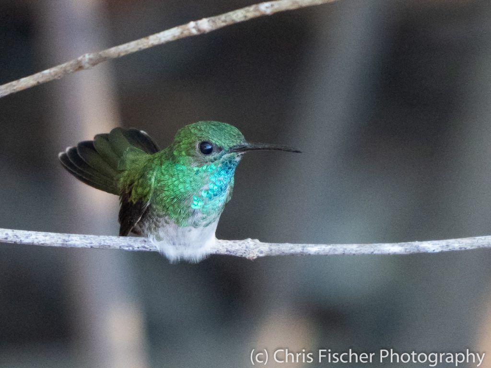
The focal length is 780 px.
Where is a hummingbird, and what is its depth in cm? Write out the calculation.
Position in the image: (166, 182)
Endpoints: (62, 164), (298, 150)
Apparent size = √((298 − 62)² + (164 − 150)²) = 236 px
Actual size ≈ 6.6 cm
Depth = focal length × actual size ÷ apparent size = 780 × 6.6 ÷ 236 = 21.8 cm
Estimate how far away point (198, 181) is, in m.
0.20
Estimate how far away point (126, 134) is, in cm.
21.5
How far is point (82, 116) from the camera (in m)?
0.28
